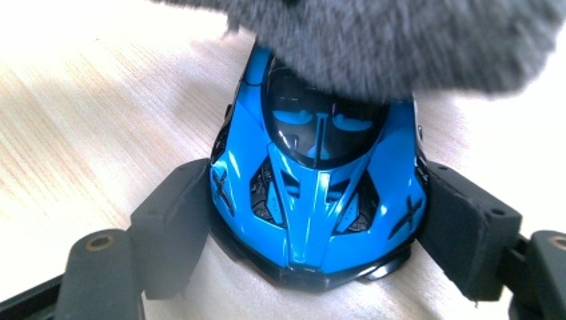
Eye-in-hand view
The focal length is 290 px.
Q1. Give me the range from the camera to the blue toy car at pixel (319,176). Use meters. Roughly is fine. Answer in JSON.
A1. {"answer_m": 0.09}

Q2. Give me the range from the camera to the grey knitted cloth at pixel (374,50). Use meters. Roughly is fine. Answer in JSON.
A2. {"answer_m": 0.09}

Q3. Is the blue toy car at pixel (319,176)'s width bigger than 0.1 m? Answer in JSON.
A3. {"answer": false}

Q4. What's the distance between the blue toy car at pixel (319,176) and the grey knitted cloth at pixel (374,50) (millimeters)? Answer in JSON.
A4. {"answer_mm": 41}

